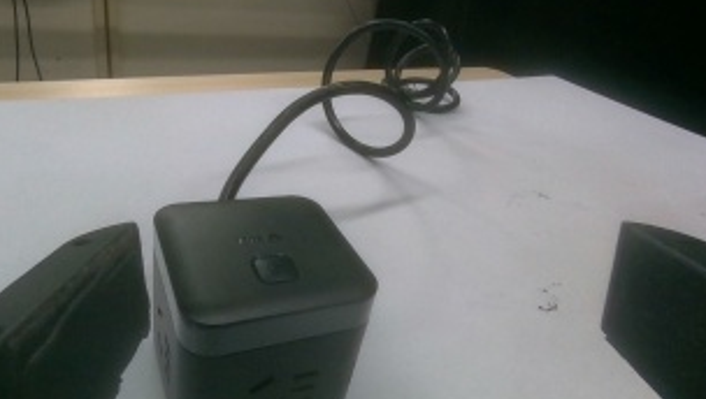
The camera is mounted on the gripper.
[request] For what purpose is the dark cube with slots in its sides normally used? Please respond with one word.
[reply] Power
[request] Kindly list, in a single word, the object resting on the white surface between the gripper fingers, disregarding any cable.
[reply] Cube
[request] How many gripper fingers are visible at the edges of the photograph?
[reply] Two gripper fingers.
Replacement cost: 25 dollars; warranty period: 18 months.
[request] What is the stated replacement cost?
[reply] The stated replacement cost is 25 dollars.
[request] Which has the larger depth value, pixel 574,272 or pixel 203,119?
[reply] pixel 203,119
